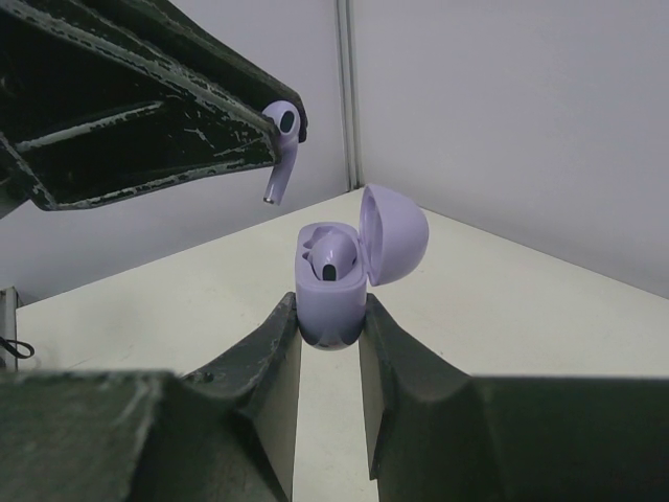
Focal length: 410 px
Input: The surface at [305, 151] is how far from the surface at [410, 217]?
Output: 843 mm.
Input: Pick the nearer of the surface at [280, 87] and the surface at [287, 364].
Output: The surface at [287, 364].
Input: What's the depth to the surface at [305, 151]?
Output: 919 mm.
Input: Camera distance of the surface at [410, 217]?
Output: 111 mm.
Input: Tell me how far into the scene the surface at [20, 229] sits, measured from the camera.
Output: 659 mm.
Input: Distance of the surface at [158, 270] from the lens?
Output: 688 mm.
